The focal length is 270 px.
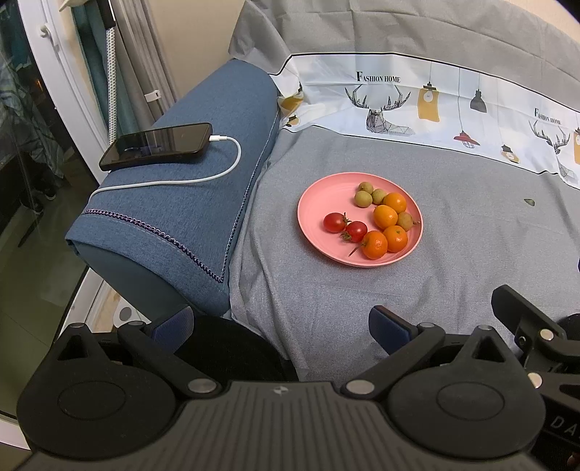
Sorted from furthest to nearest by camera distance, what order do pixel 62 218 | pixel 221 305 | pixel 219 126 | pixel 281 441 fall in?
pixel 62 218 → pixel 219 126 → pixel 221 305 → pixel 281 441

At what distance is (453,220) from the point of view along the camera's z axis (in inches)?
15.78

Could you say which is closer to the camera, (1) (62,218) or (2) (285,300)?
(2) (285,300)

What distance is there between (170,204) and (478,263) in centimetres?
44.1

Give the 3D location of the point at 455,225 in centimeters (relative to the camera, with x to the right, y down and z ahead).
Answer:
(29.6, -2.9, 39.5)

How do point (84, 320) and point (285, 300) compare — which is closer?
point (285, 300)

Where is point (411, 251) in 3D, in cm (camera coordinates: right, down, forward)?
(19.1, 1.4, 37.3)

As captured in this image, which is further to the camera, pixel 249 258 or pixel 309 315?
pixel 249 258

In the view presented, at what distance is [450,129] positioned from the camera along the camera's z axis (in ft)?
1.86

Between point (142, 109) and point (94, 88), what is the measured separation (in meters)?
0.21

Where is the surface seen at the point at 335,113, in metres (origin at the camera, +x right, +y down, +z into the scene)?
(0.136, -0.337, 0.642)

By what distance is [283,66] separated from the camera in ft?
1.89

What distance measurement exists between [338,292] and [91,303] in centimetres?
100.8

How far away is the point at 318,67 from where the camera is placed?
60.6 cm

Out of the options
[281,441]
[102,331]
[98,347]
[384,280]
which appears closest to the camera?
[281,441]

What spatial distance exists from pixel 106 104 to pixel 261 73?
1.785ft

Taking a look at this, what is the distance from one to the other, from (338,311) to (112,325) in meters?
0.89

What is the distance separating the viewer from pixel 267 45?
0.57 m

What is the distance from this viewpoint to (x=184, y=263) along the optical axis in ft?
0.87

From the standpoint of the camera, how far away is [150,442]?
3.7 cm

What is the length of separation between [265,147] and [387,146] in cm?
27.2

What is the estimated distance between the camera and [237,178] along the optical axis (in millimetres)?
394

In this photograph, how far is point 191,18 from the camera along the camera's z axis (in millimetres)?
679
